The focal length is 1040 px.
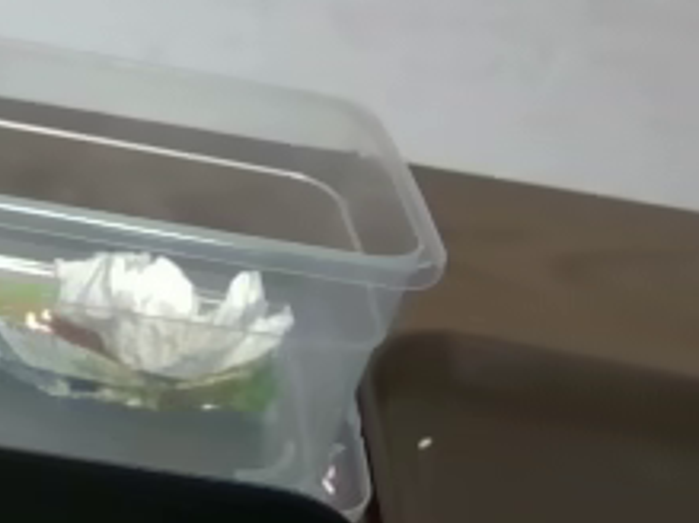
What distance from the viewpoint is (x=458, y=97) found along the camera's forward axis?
0.628m

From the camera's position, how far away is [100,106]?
39.7cm

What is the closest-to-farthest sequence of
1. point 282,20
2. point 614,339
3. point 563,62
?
point 614,339
point 282,20
point 563,62

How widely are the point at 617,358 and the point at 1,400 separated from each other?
291 mm

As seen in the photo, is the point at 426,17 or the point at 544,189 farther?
the point at 544,189

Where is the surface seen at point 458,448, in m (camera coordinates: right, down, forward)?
(0.038, 0.071, 0.413)

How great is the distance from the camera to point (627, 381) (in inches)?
18.66

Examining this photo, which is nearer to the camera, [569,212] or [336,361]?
[336,361]

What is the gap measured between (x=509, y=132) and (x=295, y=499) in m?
0.387

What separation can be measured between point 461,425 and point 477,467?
2.3cm

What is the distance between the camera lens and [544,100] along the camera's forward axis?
63.9cm

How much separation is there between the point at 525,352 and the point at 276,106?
15.2 centimetres

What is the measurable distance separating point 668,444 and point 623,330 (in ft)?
0.288

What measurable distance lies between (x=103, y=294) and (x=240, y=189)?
0.357 ft

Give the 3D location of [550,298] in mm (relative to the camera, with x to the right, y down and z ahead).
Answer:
(94, 18, 545)

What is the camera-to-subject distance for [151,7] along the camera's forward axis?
0.566 m

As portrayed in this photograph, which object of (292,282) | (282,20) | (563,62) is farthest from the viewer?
(563,62)

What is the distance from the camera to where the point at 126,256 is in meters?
0.300

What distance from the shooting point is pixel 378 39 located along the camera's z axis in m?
0.600

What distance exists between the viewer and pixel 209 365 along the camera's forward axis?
13.33 inches

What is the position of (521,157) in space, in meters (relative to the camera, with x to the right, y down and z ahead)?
(0.096, -0.061, 0.655)

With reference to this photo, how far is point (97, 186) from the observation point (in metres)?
0.408

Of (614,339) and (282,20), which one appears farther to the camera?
(282,20)
